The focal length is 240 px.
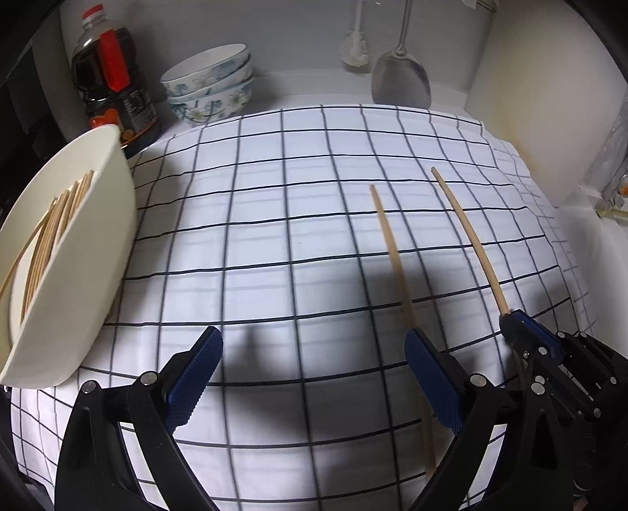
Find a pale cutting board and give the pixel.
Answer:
(542, 118)

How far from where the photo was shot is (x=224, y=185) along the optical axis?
0.202 metres

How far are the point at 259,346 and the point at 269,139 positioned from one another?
0.201m

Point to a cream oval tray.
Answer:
(106,252)

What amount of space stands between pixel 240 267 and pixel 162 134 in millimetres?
286

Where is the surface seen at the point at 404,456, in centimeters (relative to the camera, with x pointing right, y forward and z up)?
(5.3, 10.0, -11.3)

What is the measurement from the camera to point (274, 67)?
0.906 feet

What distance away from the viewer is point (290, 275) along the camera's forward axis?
0.159 metres

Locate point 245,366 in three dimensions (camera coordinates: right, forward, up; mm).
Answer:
(-40, 129, -61)

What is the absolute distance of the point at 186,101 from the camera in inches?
7.88

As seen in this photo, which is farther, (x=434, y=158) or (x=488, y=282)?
(x=434, y=158)

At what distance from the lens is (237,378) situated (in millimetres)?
125

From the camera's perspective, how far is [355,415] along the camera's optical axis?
0.378ft

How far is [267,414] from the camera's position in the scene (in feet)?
0.378

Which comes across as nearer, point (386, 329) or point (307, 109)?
point (386, 329)

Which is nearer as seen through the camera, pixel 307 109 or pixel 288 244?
pixel 288 244

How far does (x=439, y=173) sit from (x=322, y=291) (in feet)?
0.598

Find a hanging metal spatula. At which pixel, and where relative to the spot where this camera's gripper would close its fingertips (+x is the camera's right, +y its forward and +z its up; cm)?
(400, 85), offset (11.3, 10.5, 26.6)

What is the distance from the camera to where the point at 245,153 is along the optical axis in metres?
0.221

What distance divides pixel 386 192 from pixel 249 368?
0.175 m

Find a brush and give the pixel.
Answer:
(355, 51)

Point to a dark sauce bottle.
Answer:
(112, 83)

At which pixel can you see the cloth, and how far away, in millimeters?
(275,236), 175 millimeters
